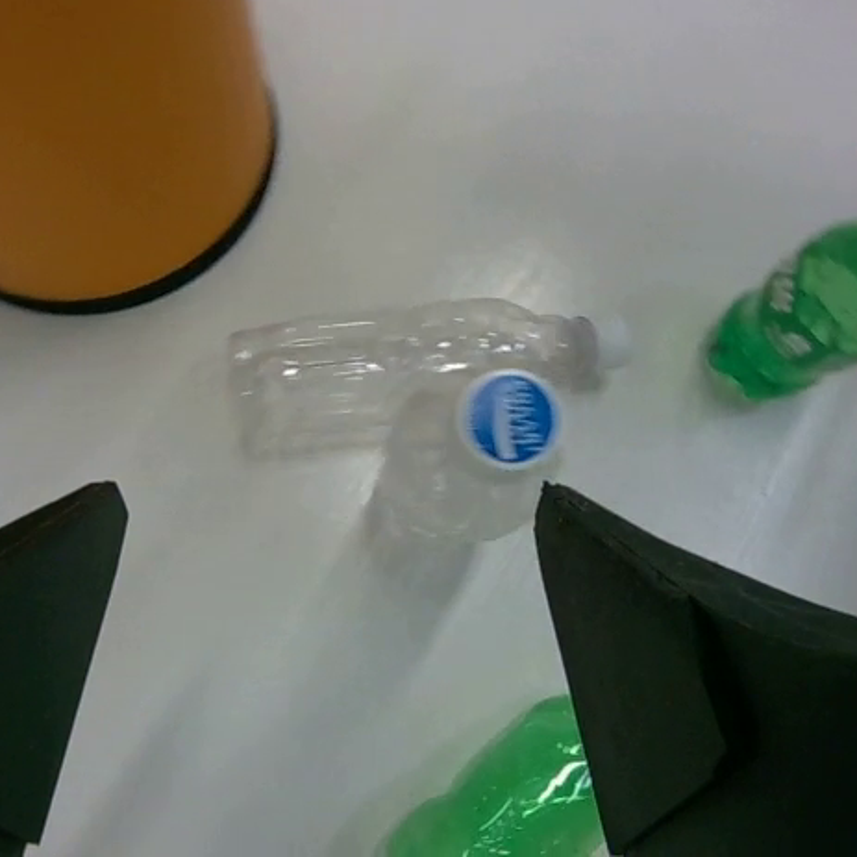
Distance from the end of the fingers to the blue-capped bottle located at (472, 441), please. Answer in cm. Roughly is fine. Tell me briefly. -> My estimate: 6 centimetres.
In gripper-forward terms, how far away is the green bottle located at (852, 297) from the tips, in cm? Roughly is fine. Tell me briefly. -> 16 centimetres forward.
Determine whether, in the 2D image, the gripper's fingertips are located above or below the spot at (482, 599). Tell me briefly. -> The gripper's fingertips appear above the spot at (482, 599) in the 2D image.
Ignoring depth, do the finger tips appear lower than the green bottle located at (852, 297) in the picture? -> Yes.
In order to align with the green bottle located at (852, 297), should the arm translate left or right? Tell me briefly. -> Right, I think.
